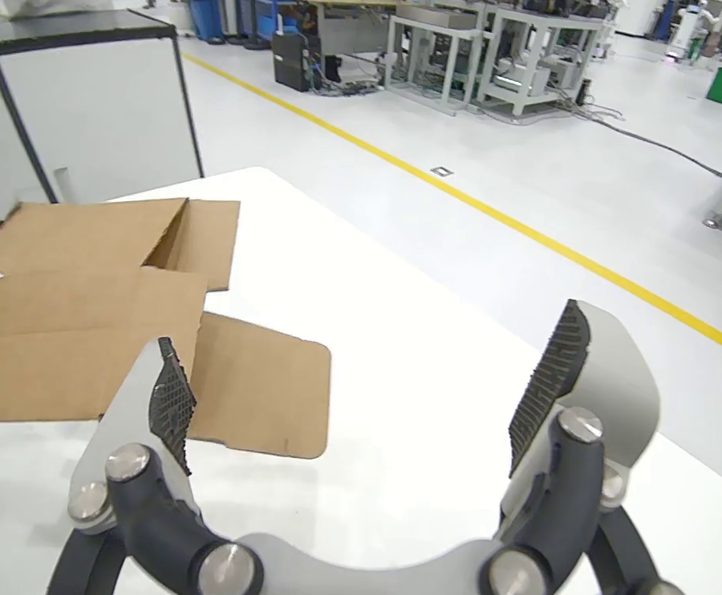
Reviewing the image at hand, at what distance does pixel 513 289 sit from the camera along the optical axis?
5.363 feet

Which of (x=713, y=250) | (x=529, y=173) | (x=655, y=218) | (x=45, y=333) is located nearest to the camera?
(x=45, y=333)

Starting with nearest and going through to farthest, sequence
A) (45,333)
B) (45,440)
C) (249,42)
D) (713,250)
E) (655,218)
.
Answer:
(45,333), (45,440), (713,250), (655,218), (249,42)

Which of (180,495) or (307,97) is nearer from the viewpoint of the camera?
(180,495)

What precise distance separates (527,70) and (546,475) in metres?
4.00

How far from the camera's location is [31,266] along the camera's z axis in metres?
0.23

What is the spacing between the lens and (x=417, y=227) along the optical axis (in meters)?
2.00

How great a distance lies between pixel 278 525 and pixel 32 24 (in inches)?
48.33

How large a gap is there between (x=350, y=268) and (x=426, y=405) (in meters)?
0.27

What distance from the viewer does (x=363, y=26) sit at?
3.72 m

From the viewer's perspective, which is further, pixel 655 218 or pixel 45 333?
pixel 655 218

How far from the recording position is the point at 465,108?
12.074 feet

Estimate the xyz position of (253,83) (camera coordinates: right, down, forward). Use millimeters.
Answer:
(-1020, -2002, 3728)

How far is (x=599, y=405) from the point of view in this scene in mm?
80

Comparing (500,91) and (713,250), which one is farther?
(500,91)

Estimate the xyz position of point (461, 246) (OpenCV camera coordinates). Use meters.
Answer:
(0.480, -0.244, 1.874)

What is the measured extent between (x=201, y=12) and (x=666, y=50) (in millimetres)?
6864

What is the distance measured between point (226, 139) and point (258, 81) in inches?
56.08

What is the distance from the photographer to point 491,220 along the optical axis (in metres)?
2.08

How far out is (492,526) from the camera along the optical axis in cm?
33.1

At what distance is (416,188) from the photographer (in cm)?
234.8

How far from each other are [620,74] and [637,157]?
10.395ft

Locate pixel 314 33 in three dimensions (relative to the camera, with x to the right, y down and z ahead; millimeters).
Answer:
(-447, -2433, 3624)
